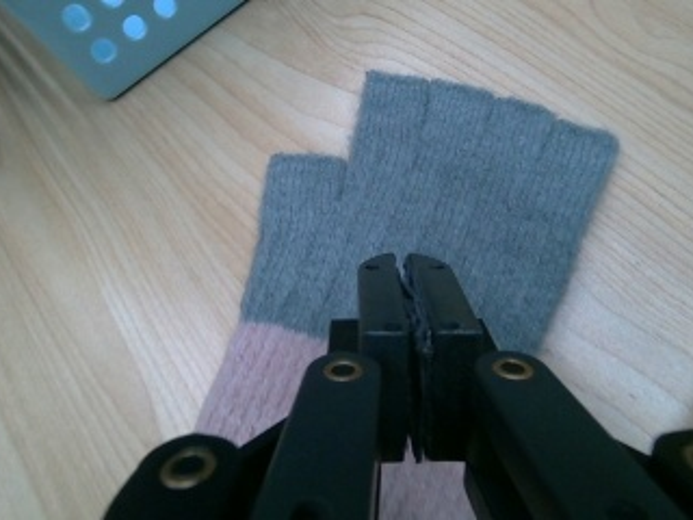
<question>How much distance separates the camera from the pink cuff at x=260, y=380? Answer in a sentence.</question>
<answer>In this image, the depth of the pink cuff at x=260, y=380 is roughly 15.1 cm.</answer>
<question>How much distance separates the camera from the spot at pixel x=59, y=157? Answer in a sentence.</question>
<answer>In this image, the depth of the spot at pixel x=59, y=157 is roughly 19.9 cm.</answer>
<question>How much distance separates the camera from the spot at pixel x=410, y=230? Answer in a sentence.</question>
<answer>In this image, the depth of the spot at pixel x=410, y=230 is roughly 16.2 cm.</answer>
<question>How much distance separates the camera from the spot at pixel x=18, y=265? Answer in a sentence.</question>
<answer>In this image, the depth of the spot at pixel x=18, y=265 is roughly 18.2 cm.</answer>
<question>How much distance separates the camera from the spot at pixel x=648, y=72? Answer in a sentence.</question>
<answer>In this image, the depth of the spot at pixel x=648, y=72 is roughly 17.2 cm.</answer>
